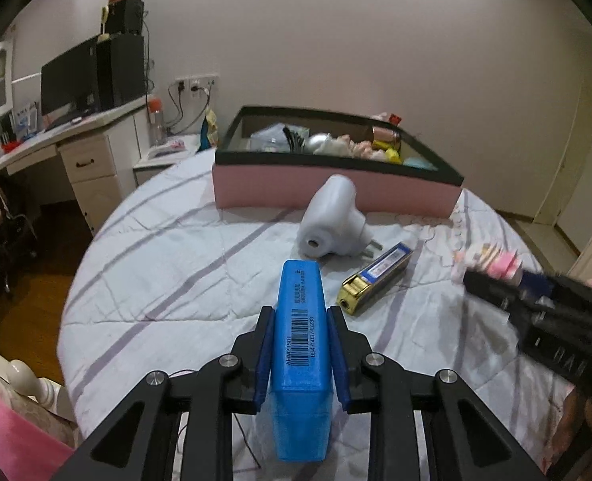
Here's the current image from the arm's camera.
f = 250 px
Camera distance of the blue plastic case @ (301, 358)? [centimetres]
8.9 centimetres.
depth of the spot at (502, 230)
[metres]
0.261 metres.
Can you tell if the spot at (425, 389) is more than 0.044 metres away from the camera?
Yep.
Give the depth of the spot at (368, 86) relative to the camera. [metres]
1.145 metres.
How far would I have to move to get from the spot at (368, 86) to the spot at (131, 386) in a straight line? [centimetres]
150.2 centimetres.
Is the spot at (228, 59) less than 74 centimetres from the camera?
Nope.
